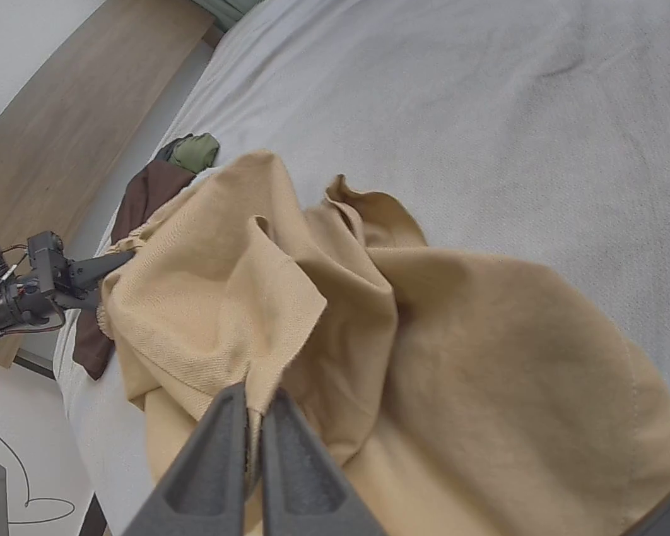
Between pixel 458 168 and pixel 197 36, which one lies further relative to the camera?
pixel 197 36

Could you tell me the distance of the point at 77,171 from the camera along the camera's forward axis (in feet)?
2.421

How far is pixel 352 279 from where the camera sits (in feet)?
0.457

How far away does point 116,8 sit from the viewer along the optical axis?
2.526 ft

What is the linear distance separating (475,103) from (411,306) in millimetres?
164

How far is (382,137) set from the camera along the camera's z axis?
0.268m

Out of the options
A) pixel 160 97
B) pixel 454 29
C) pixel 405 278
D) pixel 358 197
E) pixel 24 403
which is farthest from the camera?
pixel 160 97

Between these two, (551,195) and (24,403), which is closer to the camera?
(551,195)

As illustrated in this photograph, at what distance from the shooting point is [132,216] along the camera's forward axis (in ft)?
1.633

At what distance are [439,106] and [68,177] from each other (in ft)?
3.235

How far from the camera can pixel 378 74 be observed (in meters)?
0.304

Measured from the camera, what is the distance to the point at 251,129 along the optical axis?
0.455m

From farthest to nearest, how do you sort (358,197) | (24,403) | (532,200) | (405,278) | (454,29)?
1. (24,403)
2. (454,29)
3. (358,197)
4. (532,200)
5. (405,278)

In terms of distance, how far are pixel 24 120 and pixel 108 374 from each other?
2.717 feet

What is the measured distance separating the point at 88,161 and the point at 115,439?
0.835 metres

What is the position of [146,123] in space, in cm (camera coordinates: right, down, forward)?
(-63.3, -49.1, 92.3)

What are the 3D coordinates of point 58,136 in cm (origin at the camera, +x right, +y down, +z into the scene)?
(-80.1, -37.2, 68.7)

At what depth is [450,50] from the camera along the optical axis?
0.827ft

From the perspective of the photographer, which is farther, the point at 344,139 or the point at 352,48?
the point at 352,48

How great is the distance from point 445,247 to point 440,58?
183 mm

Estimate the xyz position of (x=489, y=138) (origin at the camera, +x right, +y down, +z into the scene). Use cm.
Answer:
(10.4, -7.9, 20.0)

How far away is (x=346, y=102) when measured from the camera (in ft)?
1.060

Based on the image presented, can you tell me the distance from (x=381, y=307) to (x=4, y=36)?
1.352m
